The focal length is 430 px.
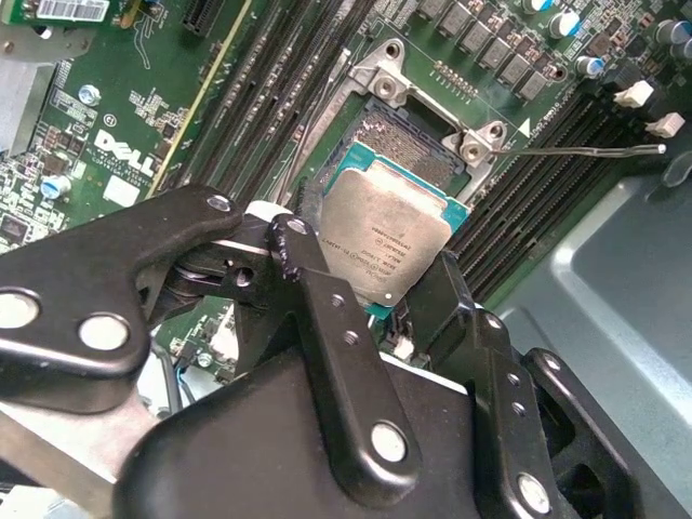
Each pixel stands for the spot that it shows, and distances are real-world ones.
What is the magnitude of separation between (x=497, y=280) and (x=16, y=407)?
0.20m

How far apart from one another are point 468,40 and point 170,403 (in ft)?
0.68

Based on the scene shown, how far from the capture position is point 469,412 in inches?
3.36

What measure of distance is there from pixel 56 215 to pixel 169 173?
7.5 cm

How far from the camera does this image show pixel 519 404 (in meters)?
0.09

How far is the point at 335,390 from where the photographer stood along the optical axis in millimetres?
65

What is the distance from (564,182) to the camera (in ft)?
0.64

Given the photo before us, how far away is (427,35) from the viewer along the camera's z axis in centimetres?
17.0

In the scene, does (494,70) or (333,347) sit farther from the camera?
(494,70)

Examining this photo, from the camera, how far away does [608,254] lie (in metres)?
0.19

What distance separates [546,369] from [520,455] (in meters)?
0.04

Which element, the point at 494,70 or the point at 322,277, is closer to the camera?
the point at 322,277

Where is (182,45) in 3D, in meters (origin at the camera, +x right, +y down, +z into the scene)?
(-0.065, -0.084, 0.169)

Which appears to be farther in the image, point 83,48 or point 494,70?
point 494,70

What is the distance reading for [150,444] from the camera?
5.2cm

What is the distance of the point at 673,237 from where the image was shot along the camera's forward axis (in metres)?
0.17

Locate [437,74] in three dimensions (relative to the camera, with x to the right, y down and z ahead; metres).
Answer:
(0.039, -0.076, 0.176)

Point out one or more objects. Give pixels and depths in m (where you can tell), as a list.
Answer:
- thin wire lever (584, 150)
- open socket (416, 150): 0.184 m
- cpu (388, 233): 0.142 m
